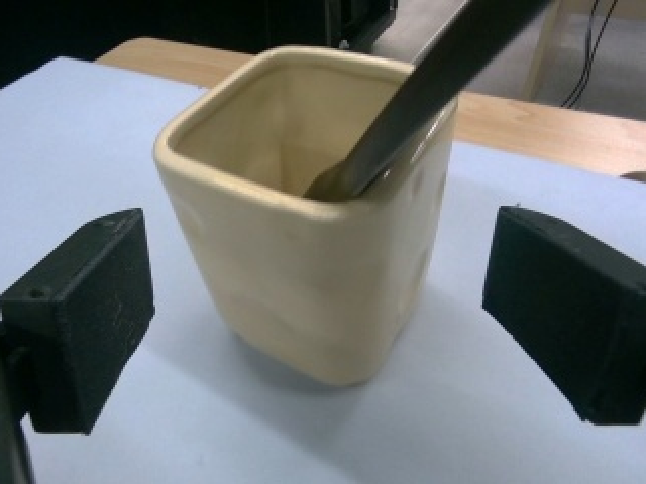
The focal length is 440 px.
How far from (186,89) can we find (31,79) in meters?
0.174

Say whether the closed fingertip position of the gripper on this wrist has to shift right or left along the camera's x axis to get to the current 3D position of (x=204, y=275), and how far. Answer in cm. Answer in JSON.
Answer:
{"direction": "left", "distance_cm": 4.6}

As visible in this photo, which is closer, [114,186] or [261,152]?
[261,152]

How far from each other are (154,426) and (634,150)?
35.5 cm

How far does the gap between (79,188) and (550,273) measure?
307mm

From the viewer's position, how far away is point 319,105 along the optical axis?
0.186m

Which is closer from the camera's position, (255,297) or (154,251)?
(255,297)

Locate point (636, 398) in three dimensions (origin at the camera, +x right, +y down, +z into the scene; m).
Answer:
(0.054, 0.027, 0.080)

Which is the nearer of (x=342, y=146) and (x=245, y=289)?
(x=245, y=289)

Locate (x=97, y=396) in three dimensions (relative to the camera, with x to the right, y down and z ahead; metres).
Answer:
(-0.040, 0.027, 0.074)

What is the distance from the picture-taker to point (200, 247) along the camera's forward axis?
0.503 feet

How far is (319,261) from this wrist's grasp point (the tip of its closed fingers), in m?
0.012

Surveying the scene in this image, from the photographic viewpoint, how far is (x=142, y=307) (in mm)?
92

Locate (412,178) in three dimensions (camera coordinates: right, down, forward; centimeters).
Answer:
(2.5, -1.8, 12.7)

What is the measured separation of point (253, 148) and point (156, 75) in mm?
324

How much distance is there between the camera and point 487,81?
1.607 m

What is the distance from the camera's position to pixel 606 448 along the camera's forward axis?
177 mm

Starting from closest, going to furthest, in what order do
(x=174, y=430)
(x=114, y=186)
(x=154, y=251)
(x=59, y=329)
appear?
1. (x=59, y=329)
2. (x=174, y=430)
3. (x=154, y=251)
4. (x=114, y=186)

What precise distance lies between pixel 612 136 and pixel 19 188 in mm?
436

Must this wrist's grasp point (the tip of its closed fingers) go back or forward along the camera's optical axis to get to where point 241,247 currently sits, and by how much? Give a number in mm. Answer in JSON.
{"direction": "forward", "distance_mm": 24}

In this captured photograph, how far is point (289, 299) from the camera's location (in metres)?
0.146

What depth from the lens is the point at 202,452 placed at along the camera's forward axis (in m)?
0.180

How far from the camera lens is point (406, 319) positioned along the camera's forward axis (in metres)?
0.213

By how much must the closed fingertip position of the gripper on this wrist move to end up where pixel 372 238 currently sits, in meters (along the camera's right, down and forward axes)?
(0.014, -0.007, 0.010)

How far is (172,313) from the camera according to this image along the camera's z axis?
22.7 centimetres

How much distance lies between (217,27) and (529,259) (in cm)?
138.5

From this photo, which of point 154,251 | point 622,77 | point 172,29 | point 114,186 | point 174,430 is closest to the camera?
point 174,430
